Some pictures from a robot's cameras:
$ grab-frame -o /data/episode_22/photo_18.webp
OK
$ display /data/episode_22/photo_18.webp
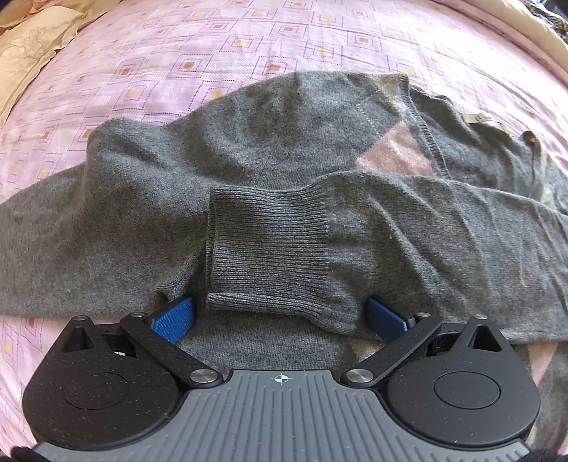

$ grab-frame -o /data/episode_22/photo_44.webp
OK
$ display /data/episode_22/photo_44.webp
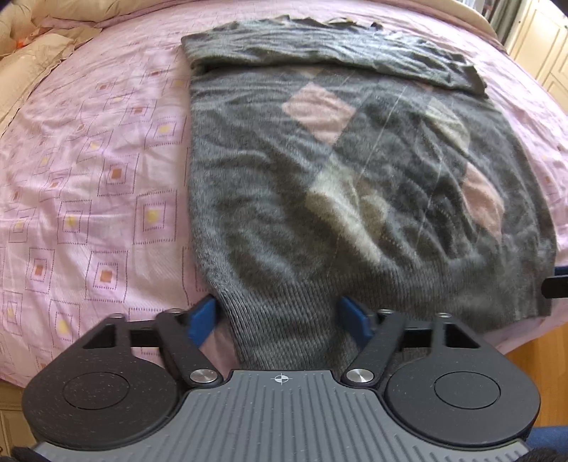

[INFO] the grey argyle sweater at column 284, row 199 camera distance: 17.7cm
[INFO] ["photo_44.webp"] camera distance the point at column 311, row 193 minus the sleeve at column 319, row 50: -7.5cm
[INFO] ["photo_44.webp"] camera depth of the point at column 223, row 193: 17.7cm
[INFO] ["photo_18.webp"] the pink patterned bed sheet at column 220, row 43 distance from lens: 21.4cm
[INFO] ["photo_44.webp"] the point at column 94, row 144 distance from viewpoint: 20.6cm
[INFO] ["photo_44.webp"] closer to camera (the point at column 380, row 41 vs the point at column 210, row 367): the point at column 210, row 367
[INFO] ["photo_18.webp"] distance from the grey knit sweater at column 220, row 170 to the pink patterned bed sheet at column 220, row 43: 17.0cm
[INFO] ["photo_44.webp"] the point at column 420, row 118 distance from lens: 22.0cm
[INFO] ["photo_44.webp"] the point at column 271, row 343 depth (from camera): 14.0cm
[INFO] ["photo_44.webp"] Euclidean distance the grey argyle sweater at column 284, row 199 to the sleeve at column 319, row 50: 21.1cm
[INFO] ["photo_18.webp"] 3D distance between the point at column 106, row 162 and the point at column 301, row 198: 12.6cm
